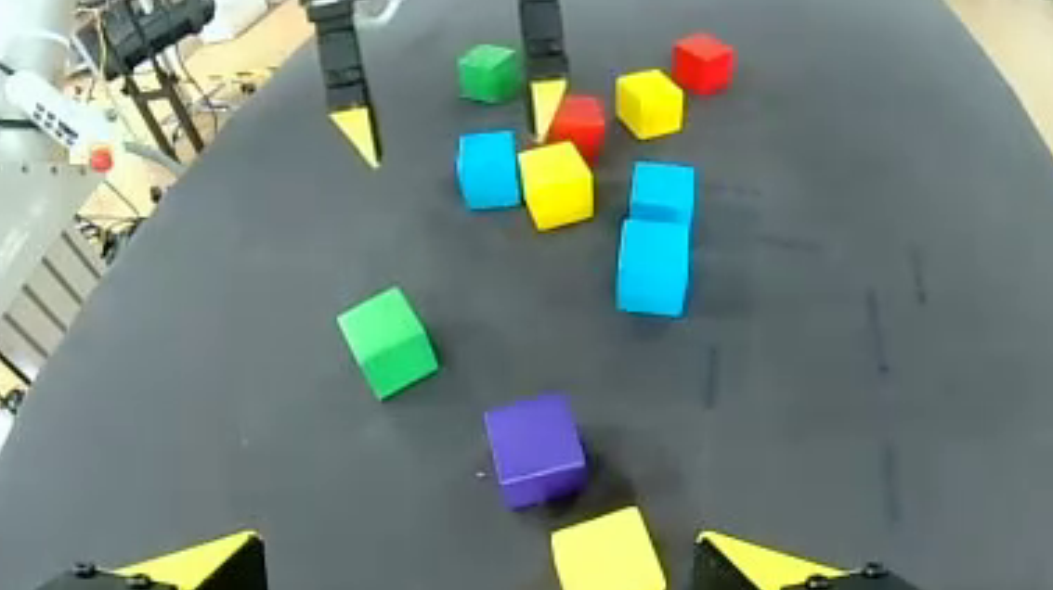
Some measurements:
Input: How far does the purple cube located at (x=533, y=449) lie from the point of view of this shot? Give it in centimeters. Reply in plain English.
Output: The purple cube located at (x=533, y=449) lies at roughly 19.9 cm from the camera.
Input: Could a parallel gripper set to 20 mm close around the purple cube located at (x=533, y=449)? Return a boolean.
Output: false
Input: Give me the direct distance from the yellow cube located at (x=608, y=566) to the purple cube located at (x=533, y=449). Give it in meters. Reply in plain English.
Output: The distance of the yellow cube located at (x=608, y=566) from the purple cube located at (x=533, y=449) is about 0.048 m.
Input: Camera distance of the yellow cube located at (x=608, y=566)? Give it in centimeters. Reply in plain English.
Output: The yellow cube located at (x=608, y=566) appears at a camera distance of 17.1 cm.
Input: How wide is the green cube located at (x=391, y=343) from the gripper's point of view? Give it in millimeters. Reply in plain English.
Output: The green cube located at (x=391, y=343) is roughly 32 mm across.
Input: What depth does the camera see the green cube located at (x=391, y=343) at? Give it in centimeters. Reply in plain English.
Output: In camera coordinates, the green cube located at (x=391, y=343) has a depth of 23.4 cm.
